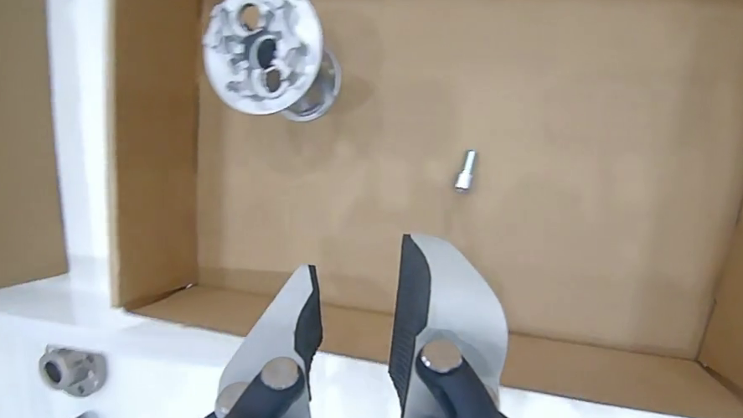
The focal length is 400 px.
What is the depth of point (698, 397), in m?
0.172
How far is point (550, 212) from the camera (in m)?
0.216
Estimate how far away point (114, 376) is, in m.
0.314
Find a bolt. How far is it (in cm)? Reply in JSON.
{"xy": [464, 172], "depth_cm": 21.8}
